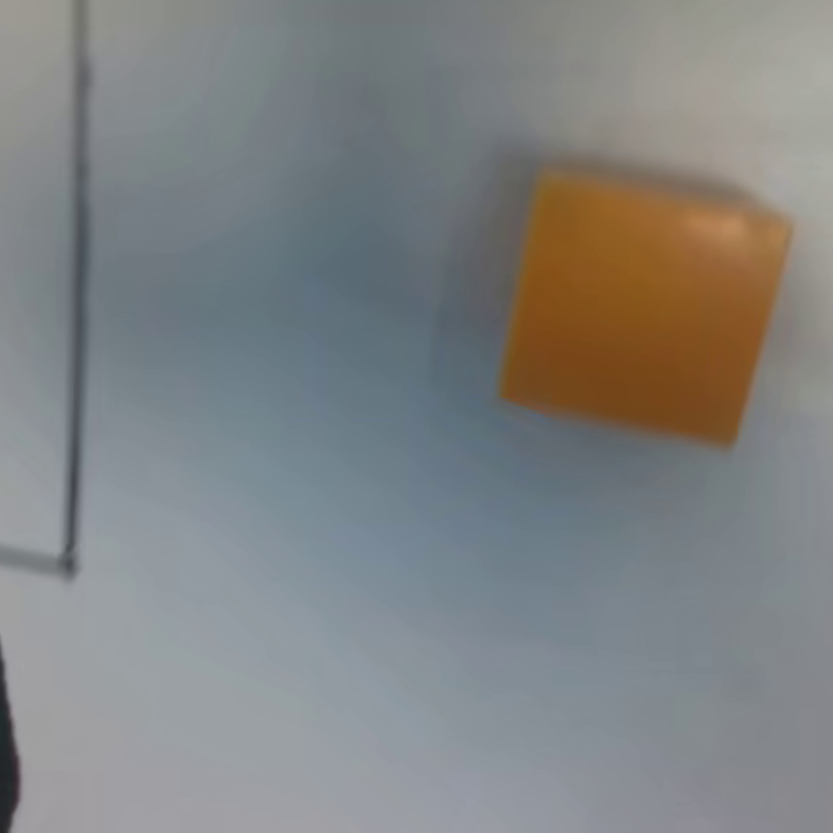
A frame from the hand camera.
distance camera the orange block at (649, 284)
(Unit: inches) Roughly 7.7 inches
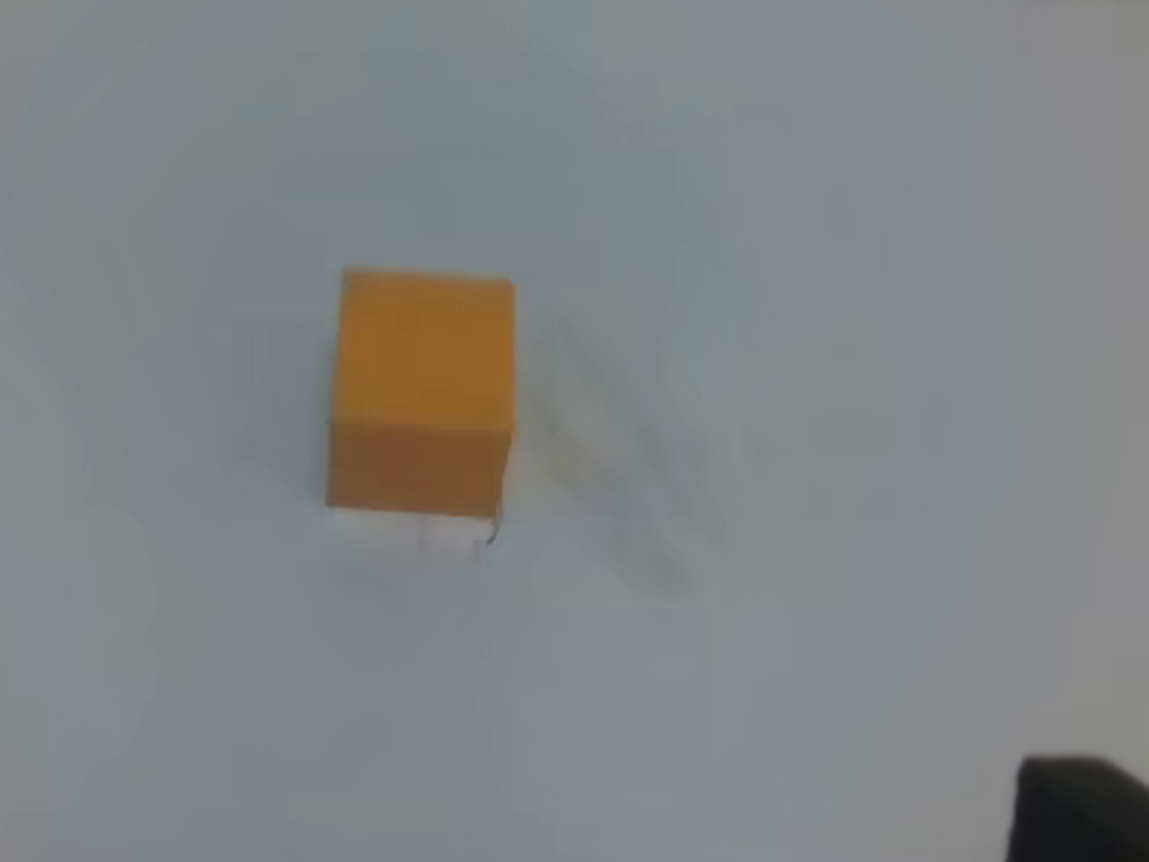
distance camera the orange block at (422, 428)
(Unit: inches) Roughly 13.8 inches
